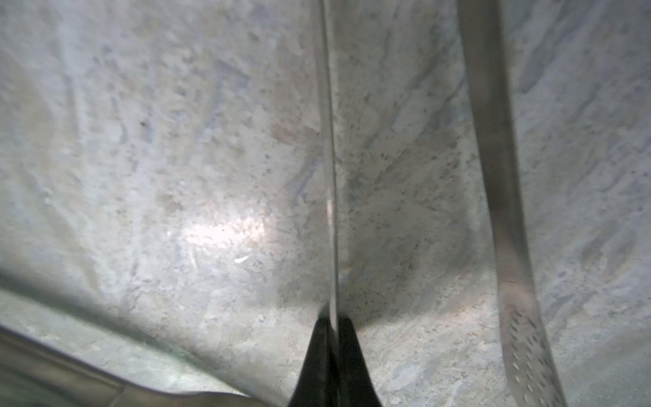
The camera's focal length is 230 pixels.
Pixel (x=410, y=365) is how far from the camera? Give it in centimetres. -> 11
camera to pixel (x=111, y=260) distance pls
Give it in centimetres. -> 8
So how far away from us is pixel (x=355, y=115) in this picture? Give it in centimetres. -> 7
depth of pixel (x=111, y=80)
Give it in centimetres. -> 6
From this vantage point, how far off is pixel (x=309, y=307)? Give it in centimetres. -> 10
